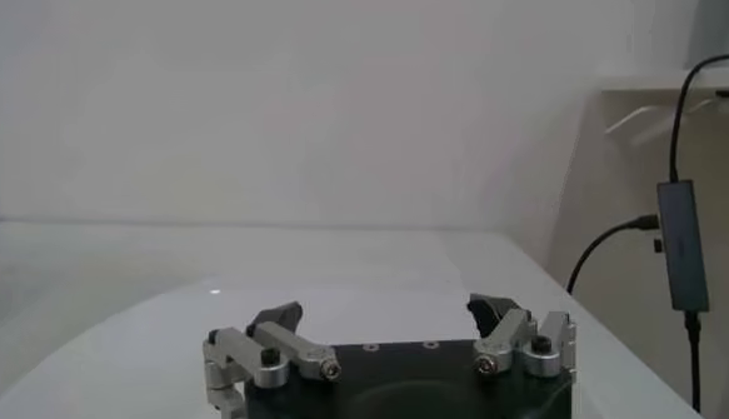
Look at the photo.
**Question:** What's the camera's distance to pixel (335, 230), in cm?
**Answer:** 58.1 centimetres

**Question:** I'd like the distance from the camera to pixel (427, 141). Answer in cm.
**Answer:** 55.5 centimetres

**Question:** Along the viewing direction, how far away is pixel (437, 244), in cm?
**Answer:** 53.5 centimetres

**Question:** Work out how far pixel (453, 189) is from the camera's viewpoint. Answer in cm.
**Answer:** 57.5 centimetres

**Question:** What's the distance to pixel (34, 275) from the camera position, in cm?
**Answer:** 41.9 centimetres

**Question:** how far away is pixel (326, 267) from the camera in this shot
Answer in cm.
**Answer:** 45.9 centimetres

**Question:** Say the depth of pixel (60, 279). Answer in cm.
**Answer:** 41.1 centimetres

